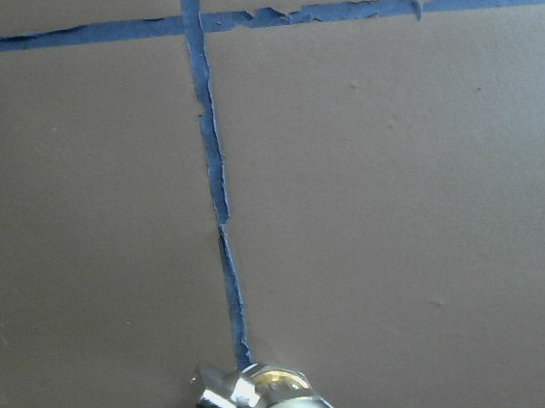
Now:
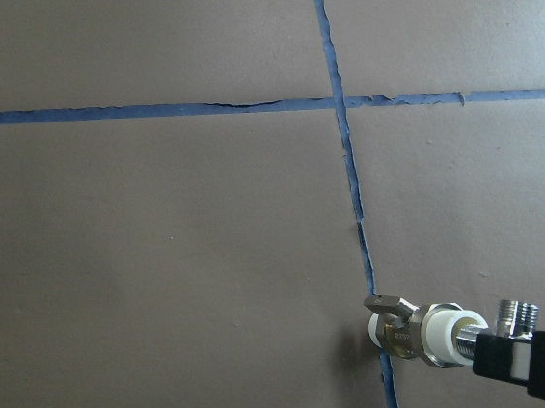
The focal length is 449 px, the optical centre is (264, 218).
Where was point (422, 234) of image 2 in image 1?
[334, 241]
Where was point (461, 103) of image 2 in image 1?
[416, 16]
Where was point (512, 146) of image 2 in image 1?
[504, 85]
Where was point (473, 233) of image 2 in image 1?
[424, 236]
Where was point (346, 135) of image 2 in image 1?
[203, 80]
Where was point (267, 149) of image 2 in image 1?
[60, 110]
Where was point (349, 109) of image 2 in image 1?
[210, 35]
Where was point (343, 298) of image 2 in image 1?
[189, 352]
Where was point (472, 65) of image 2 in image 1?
out of view
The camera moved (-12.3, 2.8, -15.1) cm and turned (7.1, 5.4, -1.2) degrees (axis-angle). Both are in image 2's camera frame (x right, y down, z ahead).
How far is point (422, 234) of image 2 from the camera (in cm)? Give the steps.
Match in image 1: (334, 241)
Lens distortion: small
With the camera's turn undone = (334, 241) rotated by (-7.1, -5.4, 1.2) degrees = (291, 298)
Parallax in x = 291 - 422 = -131 px
Pixels from centre = 291 - 264 = 27 px
Depth = (focal length × move right - pixels from centre × move ahead) / parallax = (449 × (-12.3) - 27 × (-15.1)) / (-131) = (-5522.7 - (-407.7)) / (-131) = -5115 / (-131) = 39.0 cm
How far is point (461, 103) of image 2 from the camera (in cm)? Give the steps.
Match in image 1: (416, 16)
Lens distortion: small
With the camera's turn undone = (416, 16) rotated by (-7.1, -5.4, 1.2) degrees = (368, 87)
Parallax in x = 368 - 461 = -93 px
Pixels from centre = 368 - 264 = 104 px
Depth = (focal length × move right - pixels from centre × move ahead) / parallax = (449 × (-12.3) - 104 × (-15.1)) / (-93) = (-5522.7 - (-1570.4)) / (-93) = -3952.3 / (-93) = 42.5 cm
